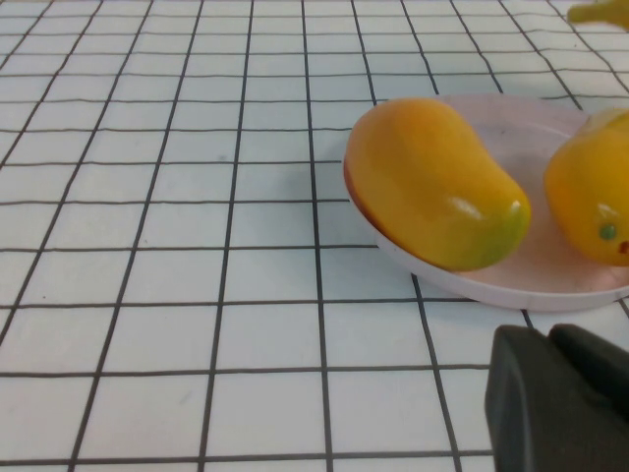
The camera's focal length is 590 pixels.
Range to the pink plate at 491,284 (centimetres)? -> 29.2 cm
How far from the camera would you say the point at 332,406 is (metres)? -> 0.244 m
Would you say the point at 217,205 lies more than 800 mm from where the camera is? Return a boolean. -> False
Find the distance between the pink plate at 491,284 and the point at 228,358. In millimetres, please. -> 132 mm
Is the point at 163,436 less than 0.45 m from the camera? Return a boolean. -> True
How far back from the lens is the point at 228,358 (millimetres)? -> 263 mm
